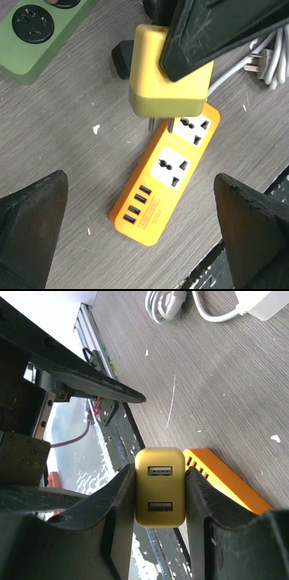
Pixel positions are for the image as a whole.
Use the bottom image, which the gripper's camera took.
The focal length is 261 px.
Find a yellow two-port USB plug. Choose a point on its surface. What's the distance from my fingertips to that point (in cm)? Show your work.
Where the fingertips would meet: pixel (159, 470), depth ≈ 14.9 cm
Yellow two-port USB plug: pixel (159, 495), depth ≈ 12.8 cm
Forward = object depth − fingertip depth = 12.8 − 14.9 = -2.1 cm
Right of the fingertips ≈ 0.0 cm
Down from the fingertips ≈ 1.0 cm
Straight-line distance = √(forward² + right² + down²) = √((-2.1)² + 0.0² + 1.0²) = 2.3 cm
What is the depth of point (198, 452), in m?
0.303
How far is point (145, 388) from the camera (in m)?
0.445
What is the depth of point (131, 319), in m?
0.496
